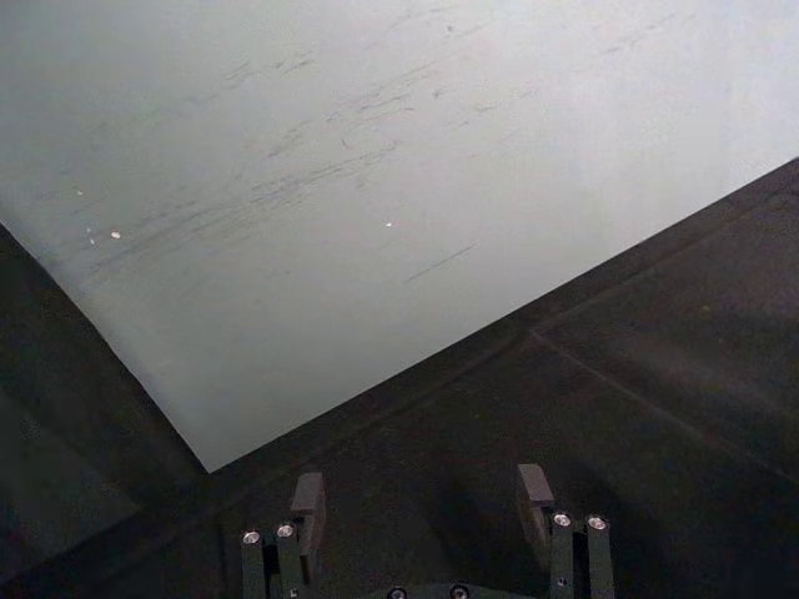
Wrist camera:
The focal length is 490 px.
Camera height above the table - 28 cm
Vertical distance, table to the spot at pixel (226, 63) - 24 cm
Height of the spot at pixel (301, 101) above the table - 17 cm
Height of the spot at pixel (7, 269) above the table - 14 cm
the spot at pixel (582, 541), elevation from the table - 13 cm
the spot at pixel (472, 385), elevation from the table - 0 cm
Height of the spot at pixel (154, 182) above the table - 15 cm
